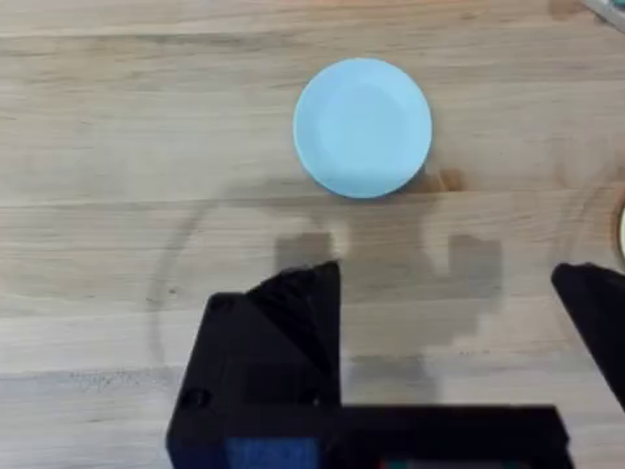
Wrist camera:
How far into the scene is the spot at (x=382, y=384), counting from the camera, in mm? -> About 403 millimetres from the camera.
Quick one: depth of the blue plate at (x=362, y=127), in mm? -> Depth: 395 millimetres.
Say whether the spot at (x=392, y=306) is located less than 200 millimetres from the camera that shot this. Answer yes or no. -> No.
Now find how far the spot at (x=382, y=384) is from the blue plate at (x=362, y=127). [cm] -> 21.9 centimetres
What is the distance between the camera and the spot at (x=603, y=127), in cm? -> 39.4 centimetres or so.
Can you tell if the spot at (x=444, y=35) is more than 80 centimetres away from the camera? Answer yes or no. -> No.
